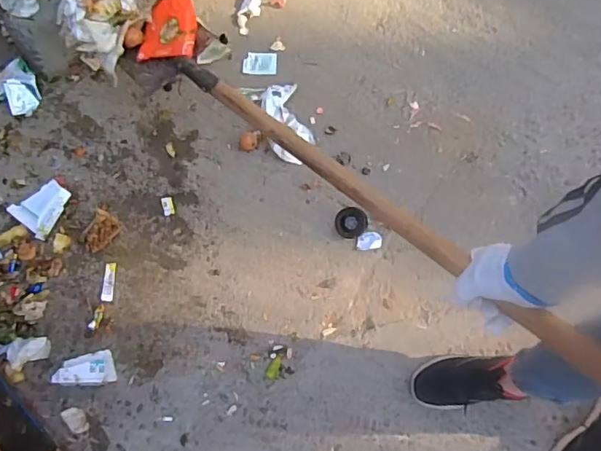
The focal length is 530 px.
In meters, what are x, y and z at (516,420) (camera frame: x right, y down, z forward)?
(0.445, 0.411, 1.157)

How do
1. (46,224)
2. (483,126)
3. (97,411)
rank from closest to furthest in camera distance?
1. (97,411)
2. (46,224)
3. (483,126)

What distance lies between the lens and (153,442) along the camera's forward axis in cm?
106.0

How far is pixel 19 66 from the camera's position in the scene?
1.30 meters

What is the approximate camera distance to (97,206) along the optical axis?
1.22 metres

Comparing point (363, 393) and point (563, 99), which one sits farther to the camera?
point (563, 99)

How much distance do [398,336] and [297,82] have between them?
0.69 m

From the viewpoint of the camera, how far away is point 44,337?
3.631ft

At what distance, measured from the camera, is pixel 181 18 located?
3.585 ft

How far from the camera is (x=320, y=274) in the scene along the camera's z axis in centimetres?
122.2

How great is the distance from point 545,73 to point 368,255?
28.23 inches

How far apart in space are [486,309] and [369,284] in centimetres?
55.8

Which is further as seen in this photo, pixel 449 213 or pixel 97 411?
pixel 449 213

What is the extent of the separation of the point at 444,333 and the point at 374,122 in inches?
21.57

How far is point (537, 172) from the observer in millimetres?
1359

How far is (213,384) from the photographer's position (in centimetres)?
111.5

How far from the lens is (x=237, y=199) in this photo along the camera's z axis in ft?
4.18

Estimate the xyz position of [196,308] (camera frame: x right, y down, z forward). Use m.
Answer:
(-0.238, 0.189, 1.170)

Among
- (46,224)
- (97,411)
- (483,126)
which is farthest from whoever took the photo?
(483,126)

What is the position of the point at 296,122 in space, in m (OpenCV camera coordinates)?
(-0.016, -0.255, 1.331)

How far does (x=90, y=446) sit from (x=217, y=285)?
0.43 m

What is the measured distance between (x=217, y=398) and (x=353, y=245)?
0.46m
